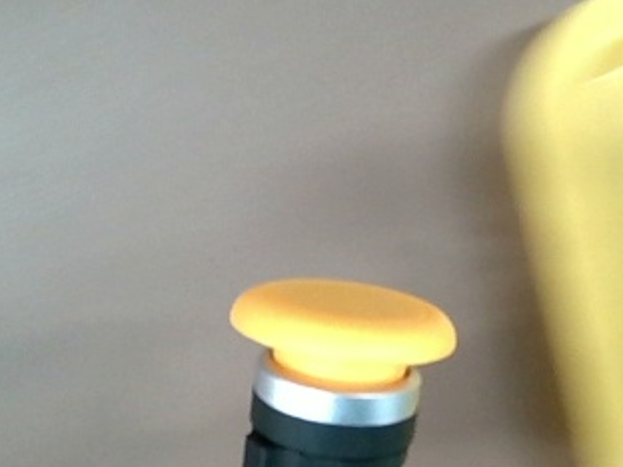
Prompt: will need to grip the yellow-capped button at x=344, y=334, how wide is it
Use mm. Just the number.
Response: 36

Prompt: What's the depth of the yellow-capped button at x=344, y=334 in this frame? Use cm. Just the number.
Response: 12.6

